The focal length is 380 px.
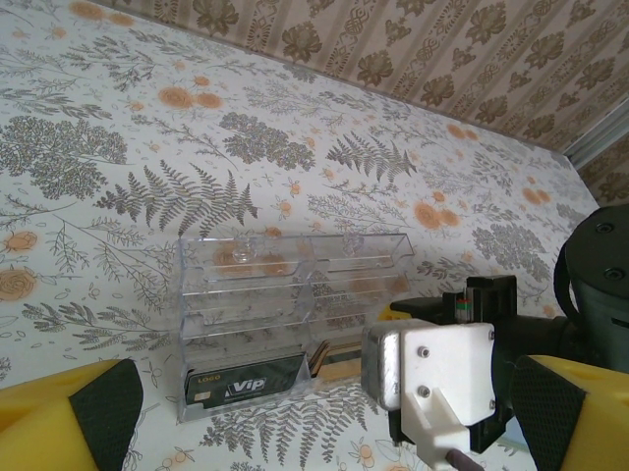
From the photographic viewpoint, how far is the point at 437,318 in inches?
9.64

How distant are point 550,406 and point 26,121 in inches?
18.57

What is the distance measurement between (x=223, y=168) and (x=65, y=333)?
231 millimetres

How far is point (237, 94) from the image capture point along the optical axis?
52.5 centimetres

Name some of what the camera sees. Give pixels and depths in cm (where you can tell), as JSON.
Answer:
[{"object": "clear plastic case", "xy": [295, 285]}, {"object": "black card", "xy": [246, 384], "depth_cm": 28.5}]

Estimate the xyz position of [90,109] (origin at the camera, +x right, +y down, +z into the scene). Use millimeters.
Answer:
(-247, -138, 413)

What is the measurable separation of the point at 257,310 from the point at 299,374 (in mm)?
70

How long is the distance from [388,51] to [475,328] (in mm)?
585

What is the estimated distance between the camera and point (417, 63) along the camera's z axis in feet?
2.249

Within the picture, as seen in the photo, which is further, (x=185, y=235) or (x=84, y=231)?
(x=185, y=235)

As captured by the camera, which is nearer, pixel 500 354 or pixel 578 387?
pixel 578 387

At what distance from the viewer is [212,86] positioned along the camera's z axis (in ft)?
1.688

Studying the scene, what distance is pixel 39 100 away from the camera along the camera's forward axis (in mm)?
393

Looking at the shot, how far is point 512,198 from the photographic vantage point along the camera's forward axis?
2.166 feet

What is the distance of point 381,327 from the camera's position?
20.7cm

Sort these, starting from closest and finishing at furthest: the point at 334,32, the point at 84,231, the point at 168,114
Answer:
the point at 84,231
the point at 168,114
the point at 334,32

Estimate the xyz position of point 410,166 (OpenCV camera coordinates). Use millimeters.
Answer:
(143, -108, 593)

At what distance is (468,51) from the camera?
2.219ft
